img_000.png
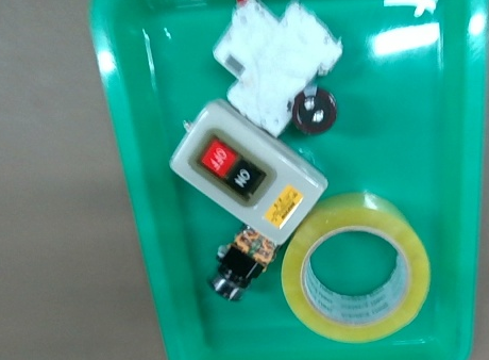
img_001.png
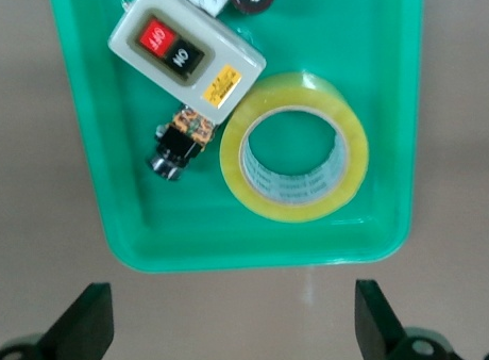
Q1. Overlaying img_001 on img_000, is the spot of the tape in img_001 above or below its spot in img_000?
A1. above

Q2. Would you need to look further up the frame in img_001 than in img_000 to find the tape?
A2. yes

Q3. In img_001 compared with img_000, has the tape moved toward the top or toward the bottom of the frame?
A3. toward the top

